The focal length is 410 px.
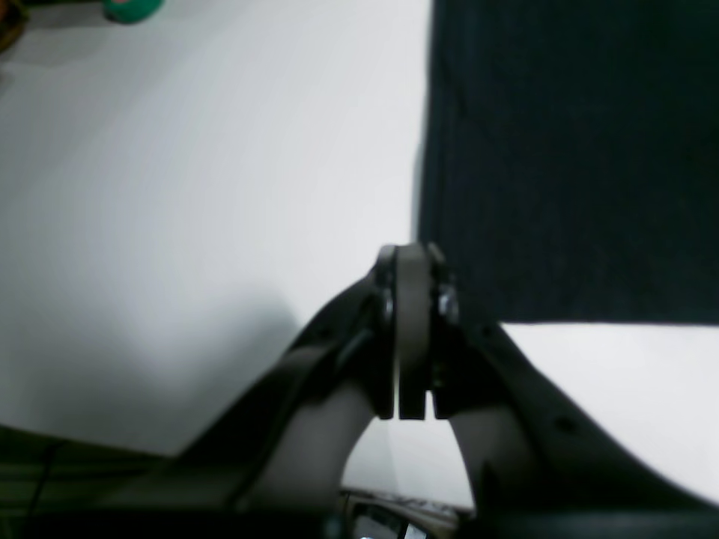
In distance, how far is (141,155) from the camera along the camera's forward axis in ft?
1.141

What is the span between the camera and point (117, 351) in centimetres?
28.6

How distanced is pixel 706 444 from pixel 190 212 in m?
0.326

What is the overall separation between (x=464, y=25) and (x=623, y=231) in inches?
7.22

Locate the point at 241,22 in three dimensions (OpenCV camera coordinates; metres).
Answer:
(-0.101, -0.215, 0.369)

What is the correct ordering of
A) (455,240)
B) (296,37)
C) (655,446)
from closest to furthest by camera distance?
(655,446) < (455,240) < (296,37)

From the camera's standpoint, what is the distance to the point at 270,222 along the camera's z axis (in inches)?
11.04

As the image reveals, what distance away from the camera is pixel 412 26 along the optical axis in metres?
0.296

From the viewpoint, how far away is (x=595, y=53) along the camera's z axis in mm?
232

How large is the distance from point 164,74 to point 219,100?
78 mm

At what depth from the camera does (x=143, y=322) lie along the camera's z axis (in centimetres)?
28.9

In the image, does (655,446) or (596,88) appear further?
(596,88)

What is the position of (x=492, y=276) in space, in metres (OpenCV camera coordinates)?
(0.070, 0.004, 0.208)

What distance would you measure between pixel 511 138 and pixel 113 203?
0.984 feet

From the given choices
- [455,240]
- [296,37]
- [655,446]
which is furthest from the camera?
[296,37]

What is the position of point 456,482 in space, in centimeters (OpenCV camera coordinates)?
(4.4, 9.7, 18.1)

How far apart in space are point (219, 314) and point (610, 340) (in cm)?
22.4

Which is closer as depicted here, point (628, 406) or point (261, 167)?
point (628, 406)

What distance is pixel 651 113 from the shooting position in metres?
0.205

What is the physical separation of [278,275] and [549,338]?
0.163 metres

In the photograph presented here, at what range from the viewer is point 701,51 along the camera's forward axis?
0.207 m

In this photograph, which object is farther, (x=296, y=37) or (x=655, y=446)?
(x=296, y=37)

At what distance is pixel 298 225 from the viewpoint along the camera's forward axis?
0.271 metres
